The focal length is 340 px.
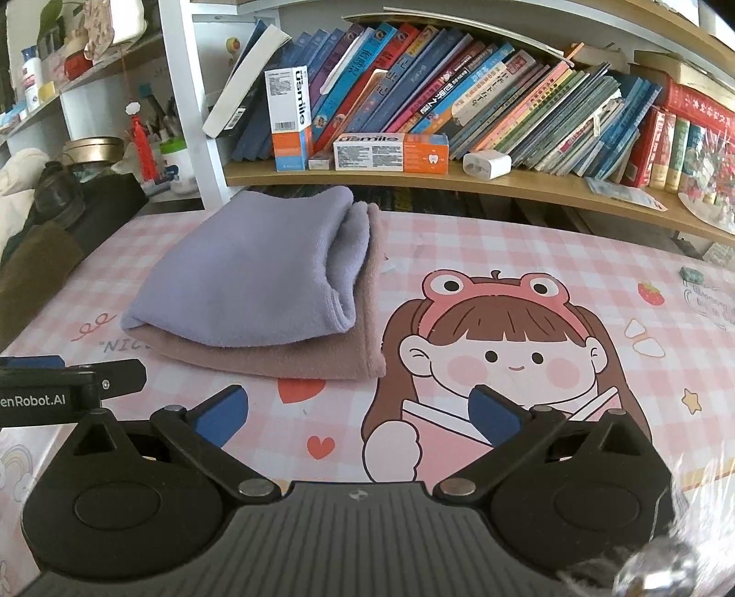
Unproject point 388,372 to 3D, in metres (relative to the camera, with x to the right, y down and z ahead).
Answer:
(0.022, 0.046, 0.233)

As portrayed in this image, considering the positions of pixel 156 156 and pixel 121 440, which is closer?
pixel 121 440

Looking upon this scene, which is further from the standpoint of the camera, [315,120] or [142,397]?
[315,120]

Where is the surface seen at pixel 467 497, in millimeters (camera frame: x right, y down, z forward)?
(20, 35, 53)

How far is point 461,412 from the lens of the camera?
20.3 centimetres

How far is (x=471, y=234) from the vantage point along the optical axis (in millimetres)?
361

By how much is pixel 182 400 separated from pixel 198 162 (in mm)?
350

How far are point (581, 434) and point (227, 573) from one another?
0.083 meters

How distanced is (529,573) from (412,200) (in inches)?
22.58

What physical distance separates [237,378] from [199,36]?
0.487 metres

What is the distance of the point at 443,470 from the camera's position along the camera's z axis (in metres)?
0.176

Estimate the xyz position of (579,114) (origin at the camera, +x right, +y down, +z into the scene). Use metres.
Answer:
(0.302, -0.258, 0.335)

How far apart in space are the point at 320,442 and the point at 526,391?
14.0 centimetres

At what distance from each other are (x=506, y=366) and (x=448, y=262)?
131mm

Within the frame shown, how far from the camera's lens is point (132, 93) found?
60.7cm

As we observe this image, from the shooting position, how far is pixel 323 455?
189 mm

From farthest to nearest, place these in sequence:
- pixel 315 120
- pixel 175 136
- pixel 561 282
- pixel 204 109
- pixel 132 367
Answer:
pixel 175 136
pixel 315 120
pixel 204 109
pixel 561 282
pixel 132 367

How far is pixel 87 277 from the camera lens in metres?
0.370

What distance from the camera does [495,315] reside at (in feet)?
0.867

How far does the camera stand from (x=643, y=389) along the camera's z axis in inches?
7.49

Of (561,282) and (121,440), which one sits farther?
(561,282)

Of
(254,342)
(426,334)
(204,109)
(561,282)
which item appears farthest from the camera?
(204,109)

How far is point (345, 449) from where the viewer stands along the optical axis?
0.628 ft
